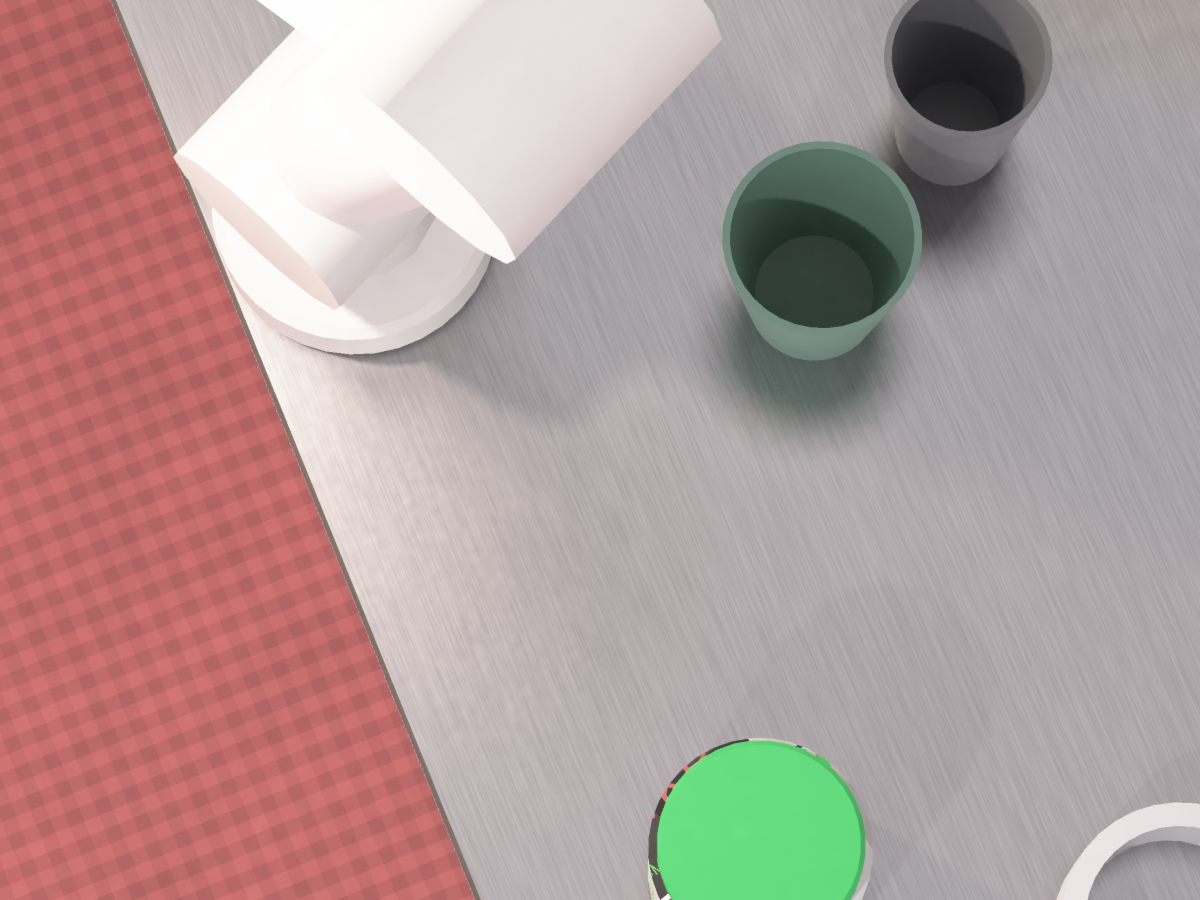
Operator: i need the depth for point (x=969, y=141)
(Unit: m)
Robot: roughly 1.96 metres
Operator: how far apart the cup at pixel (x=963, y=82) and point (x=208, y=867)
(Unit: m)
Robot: roughly 0.85 metres
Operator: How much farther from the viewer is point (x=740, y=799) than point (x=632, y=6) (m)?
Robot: roughly 0.37 metres
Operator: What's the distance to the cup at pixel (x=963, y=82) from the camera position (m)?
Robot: roughly 2.07 metres
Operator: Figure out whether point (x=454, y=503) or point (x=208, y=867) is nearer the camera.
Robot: point (x=454, y=503)
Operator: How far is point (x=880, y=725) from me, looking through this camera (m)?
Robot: roughly 2.02 metres
